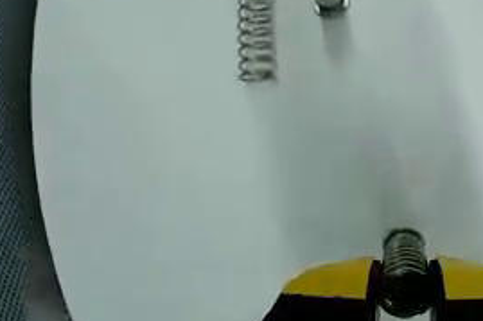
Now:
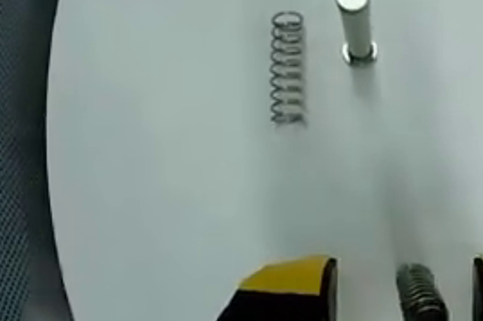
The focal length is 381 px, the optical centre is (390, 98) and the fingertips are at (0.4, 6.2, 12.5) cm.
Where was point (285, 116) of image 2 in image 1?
[253, 74]
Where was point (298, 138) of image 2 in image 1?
[269, 95]
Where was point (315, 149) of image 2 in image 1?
[286, 105]
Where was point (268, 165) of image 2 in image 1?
[240, 125]
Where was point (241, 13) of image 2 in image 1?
out of view
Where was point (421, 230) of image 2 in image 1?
[405, 189]
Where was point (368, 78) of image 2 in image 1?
[341, 28]
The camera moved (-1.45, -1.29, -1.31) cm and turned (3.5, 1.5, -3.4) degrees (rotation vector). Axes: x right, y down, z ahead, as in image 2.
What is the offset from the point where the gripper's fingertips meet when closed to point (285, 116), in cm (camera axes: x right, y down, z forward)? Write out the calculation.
In image 1: (253, 74)
Lens distortion: too large to triangulate
Estimated depth ≈ 17.5 cm
Right of the camera ≈ -5.0 cm
Down from the camera ≈ 0.9 cm
Offset = (right, down, depth) - fingertips = (-5.0, 0.9, 17.5) - (0.4, 6.2, 12.5) = (-5.4, -5.3, 5.0) cm
Between the fingers? no
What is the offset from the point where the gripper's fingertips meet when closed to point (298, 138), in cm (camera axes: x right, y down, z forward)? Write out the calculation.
In image 1: (269, 95)
Lens distortion: small
Without the rotation = (269, 95) rotated by (-3.5, -1.5, 3.4) degrees = (258, 111)
Shift in x = 258 - 298 = -40 px
Pixels from centre = 258 - 390 = -132 px
Depth = (focal length · move right - pixels from centre · move ahead) / shift = (381 · (-1.45) - (-132) · (-1.31)) / (-40) = (-552.45 - 172.92) / (-40) = -725.37 / (-40) = 18.1 cm
Right of the camera ≈ -4.5 cm
Down from the camera ≈ 2.0 cm
Offset = (right, down, depth) - fingertips = (-4.5, 2.0, 18.1) - (0.4, 6.2, 12.5) = (-4.9, -4.2, 5.6) cm
Between the fingers? no
